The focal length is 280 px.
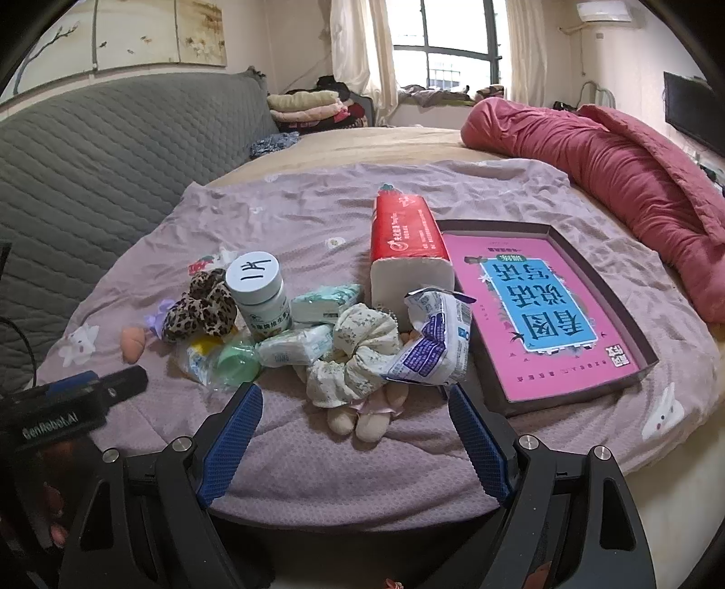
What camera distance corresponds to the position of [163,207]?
2.266 feet

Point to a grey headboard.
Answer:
[113,149]

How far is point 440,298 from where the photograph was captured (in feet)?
0.721

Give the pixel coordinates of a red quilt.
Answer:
(612, 172)

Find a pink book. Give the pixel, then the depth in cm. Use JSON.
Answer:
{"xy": [543, 308], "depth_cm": 28.5}

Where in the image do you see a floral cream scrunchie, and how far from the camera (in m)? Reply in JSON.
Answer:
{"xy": [357, 358], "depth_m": 0.204}

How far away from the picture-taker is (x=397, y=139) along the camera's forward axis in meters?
1.172

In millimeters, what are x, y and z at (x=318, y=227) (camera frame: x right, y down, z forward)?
(-72, -151, 489)

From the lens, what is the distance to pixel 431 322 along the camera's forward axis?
0.211m

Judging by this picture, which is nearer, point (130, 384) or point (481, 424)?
point (481, 424)

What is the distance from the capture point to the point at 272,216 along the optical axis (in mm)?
553

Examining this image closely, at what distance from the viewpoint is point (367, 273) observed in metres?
0.371

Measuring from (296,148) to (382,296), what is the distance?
1279mm

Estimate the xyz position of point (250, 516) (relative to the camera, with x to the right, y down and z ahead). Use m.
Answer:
(-0.100, 0.191, 0.194)

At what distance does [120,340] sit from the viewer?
0.300 m

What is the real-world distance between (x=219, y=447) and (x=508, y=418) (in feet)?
0.698

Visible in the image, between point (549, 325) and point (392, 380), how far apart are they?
21.1 cm

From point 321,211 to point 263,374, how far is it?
382 mm

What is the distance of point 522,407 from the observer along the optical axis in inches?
7.19

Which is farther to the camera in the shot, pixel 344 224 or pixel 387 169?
pixel 387 169

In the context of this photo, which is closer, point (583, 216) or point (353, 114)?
point (583, 216)

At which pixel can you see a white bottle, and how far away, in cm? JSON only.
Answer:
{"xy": [257, 294], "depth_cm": 22.1}

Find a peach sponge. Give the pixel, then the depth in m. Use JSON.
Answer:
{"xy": [132, 344], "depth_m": 0.276}
